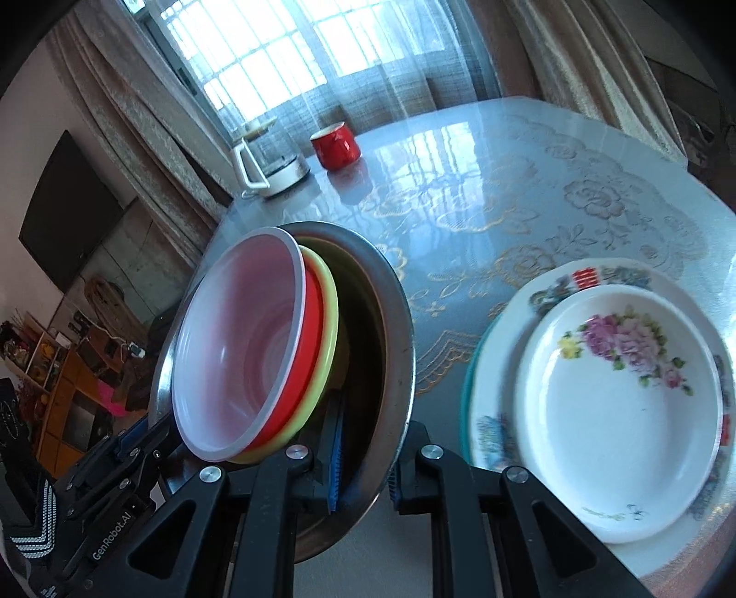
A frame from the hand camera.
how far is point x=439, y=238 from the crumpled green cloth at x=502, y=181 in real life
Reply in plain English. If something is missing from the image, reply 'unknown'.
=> unknown
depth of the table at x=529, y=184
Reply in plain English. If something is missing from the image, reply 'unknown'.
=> Estimated at 11.3 in.
